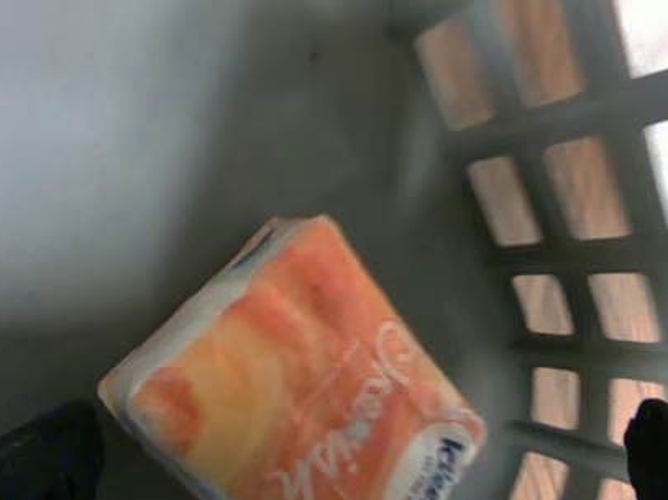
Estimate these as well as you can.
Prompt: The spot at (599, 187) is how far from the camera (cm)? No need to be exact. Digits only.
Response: 12

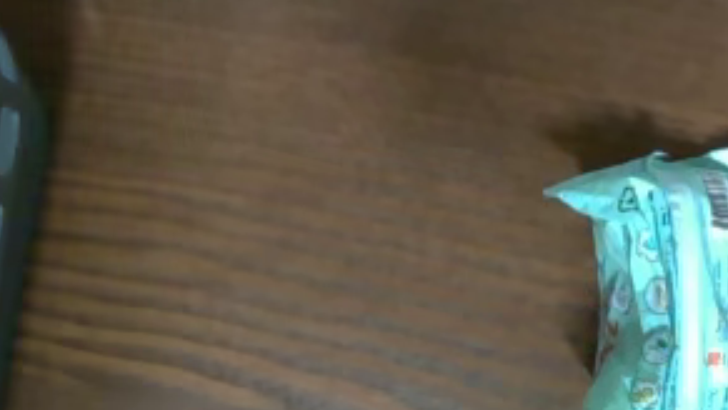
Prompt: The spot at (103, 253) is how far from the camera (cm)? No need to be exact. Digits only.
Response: 33

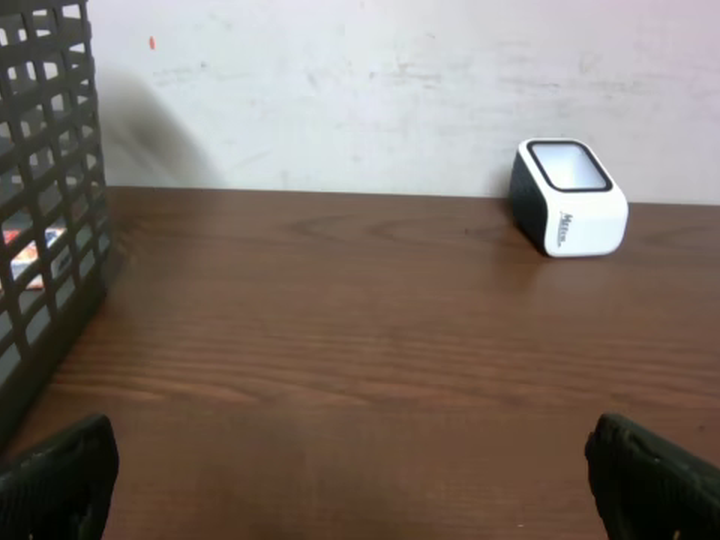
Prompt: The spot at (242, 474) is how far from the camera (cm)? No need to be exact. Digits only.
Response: 27

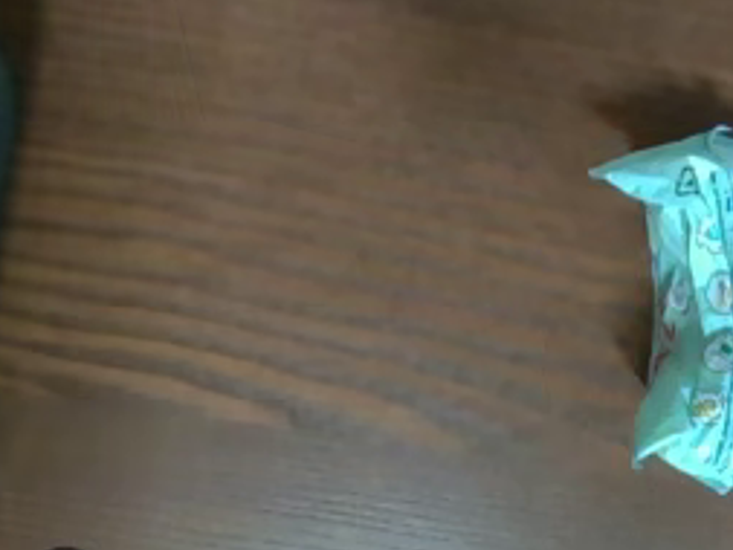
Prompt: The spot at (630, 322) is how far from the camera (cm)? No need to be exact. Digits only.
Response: 31

